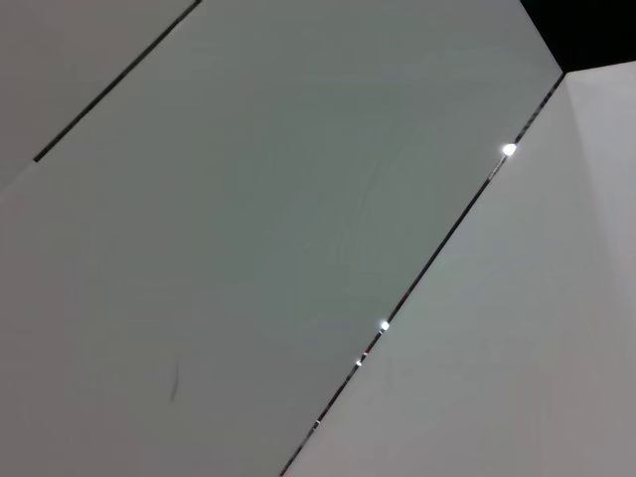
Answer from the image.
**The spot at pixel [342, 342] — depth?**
27.9 inches

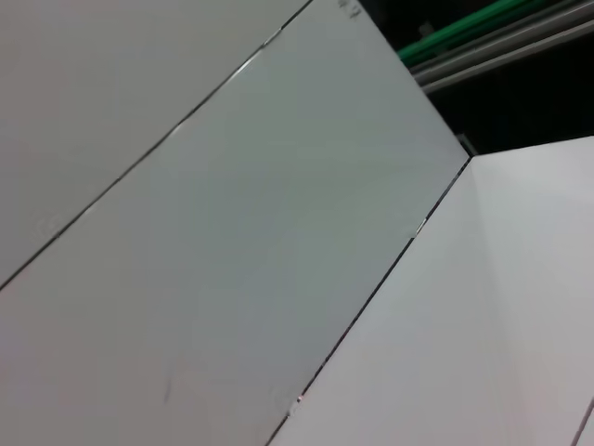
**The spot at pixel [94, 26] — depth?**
28.2 inches

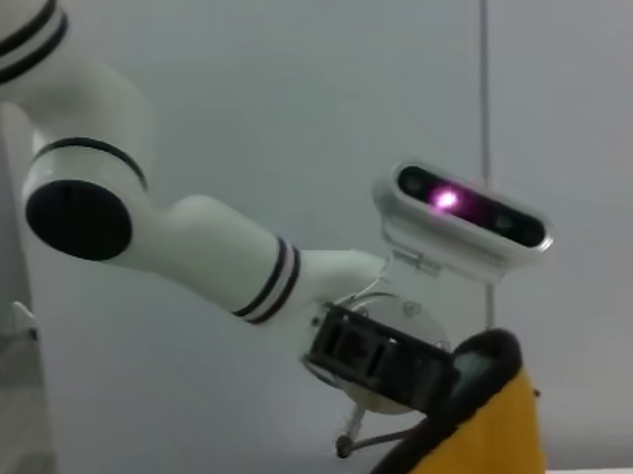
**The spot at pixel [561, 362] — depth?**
34.6 inches

